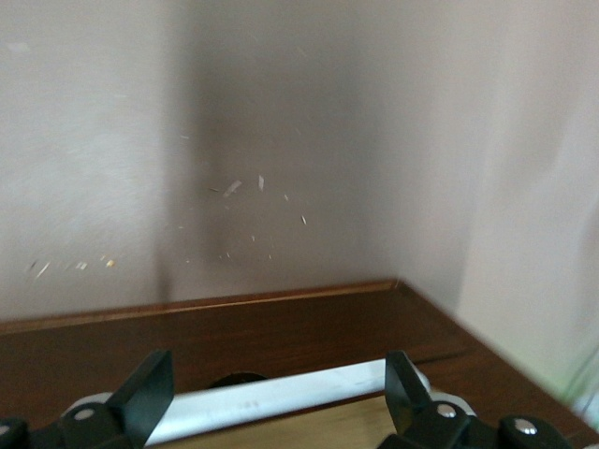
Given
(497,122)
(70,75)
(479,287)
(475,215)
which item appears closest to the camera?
(70,75)

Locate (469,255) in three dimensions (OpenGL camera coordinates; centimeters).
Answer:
(17.1, -2.8, -37.0)

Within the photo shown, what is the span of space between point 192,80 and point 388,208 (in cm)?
19.0

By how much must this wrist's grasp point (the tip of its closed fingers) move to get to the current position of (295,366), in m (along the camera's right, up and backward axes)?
(0.006, -0.028, -0.072)

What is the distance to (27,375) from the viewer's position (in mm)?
212

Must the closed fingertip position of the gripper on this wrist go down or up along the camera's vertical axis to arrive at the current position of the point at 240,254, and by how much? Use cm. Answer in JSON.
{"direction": "up", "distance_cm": 4.1}

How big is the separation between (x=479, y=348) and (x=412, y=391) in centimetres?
18.2

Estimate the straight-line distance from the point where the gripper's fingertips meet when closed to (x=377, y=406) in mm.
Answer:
62

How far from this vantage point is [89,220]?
9.91 inches

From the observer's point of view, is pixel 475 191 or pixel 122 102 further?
pixel 475 191

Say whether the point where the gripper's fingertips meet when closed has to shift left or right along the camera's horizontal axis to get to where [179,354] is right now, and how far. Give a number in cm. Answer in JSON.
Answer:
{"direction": "left", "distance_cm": 7.1}

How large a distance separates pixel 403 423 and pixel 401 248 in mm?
233

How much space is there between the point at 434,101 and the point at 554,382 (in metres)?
0.417

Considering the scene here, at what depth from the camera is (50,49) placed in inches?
8.60

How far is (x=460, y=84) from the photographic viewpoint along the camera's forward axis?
0.311 metres

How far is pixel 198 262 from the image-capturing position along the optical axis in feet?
0.933

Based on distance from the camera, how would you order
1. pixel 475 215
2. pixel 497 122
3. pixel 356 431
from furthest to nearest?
pixel 475 215 > pixel 497 122 > pixel 356 431

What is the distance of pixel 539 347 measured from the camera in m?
0.447

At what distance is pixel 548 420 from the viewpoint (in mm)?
212

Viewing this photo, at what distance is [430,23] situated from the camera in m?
0.288

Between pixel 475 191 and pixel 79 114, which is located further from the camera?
pixel 475 191

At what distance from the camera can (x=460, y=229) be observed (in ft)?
1.172

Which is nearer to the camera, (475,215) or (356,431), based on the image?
(356,431)

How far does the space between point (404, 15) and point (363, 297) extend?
23.4 cm

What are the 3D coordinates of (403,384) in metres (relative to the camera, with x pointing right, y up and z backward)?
(0.034, -0.053, -0.122)

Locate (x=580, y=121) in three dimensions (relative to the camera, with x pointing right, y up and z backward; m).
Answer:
(0.283, 0.109, -0.366)

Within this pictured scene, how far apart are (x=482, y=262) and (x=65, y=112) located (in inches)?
15.23
